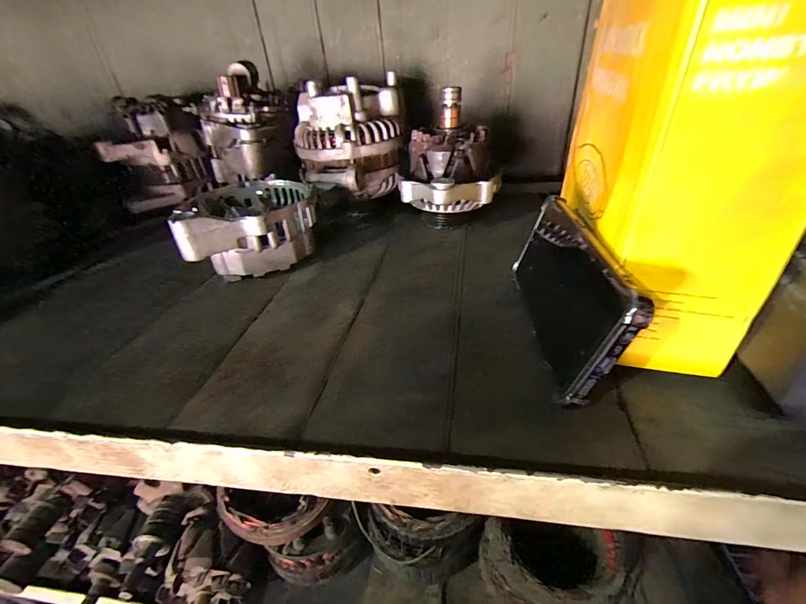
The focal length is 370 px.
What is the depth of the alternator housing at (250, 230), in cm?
38.4
